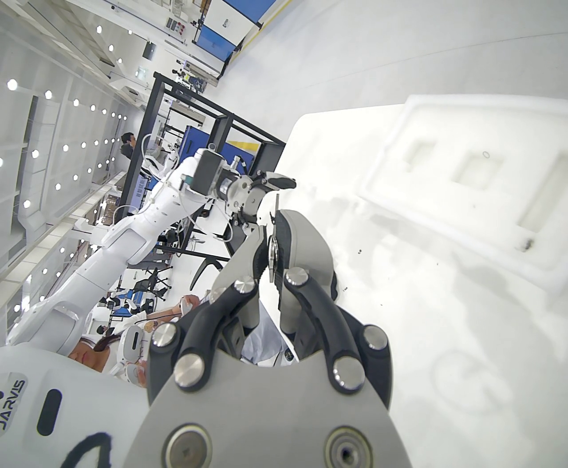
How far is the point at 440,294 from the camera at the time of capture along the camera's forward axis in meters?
0.301

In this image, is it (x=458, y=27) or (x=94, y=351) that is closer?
(x=94, y=351)

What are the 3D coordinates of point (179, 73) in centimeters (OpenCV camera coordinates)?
(-231.9, -358.8, 487.5)

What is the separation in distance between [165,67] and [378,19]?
5.787m

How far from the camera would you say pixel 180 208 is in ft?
1.675

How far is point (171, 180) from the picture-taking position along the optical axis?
49.0 cm

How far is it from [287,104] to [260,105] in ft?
2.634

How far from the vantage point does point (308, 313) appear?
7.8 centimetres

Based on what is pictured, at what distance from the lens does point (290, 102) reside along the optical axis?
2.108 metres

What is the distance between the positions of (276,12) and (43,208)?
6.218 m

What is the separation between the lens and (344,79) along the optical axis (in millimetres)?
1546

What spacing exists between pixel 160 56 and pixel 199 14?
1.869 m

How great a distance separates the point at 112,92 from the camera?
506.8 cm

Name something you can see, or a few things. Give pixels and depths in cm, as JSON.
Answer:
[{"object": "key", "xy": [270, 254], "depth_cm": 11.4}]

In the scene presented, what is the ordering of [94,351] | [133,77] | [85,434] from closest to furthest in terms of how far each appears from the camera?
[85,434]
[94,351]
[133,77]

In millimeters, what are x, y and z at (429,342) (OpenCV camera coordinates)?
(225, 174, 295)

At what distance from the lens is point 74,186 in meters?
5.175

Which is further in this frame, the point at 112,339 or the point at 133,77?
the point at 133,77
